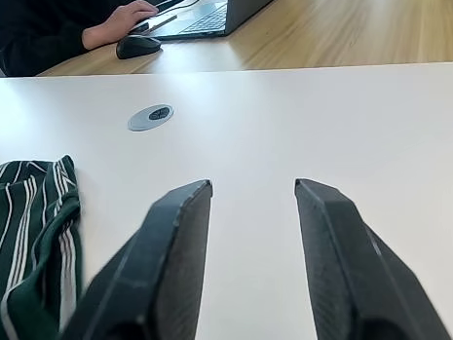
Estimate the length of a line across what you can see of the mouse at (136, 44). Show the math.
Physical size ≈ 9.5 cm
Edges: (116, 49), (158, 40)
Size in the image = √((158 - 116)² + (49 - 40)²) = 43 px
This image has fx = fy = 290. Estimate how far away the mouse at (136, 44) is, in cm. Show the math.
Depth = focal length × physical size / size in the image = 290 × 9.5 / 43 = 64.1 cm
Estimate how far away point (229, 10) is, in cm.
55.5
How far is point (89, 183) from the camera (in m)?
0.30
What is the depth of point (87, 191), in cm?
28.8
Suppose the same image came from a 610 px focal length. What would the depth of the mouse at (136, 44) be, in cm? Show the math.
Depth = focal length × physical size / size in the image = 610 × 9.5 / 43 = 134.8 cm
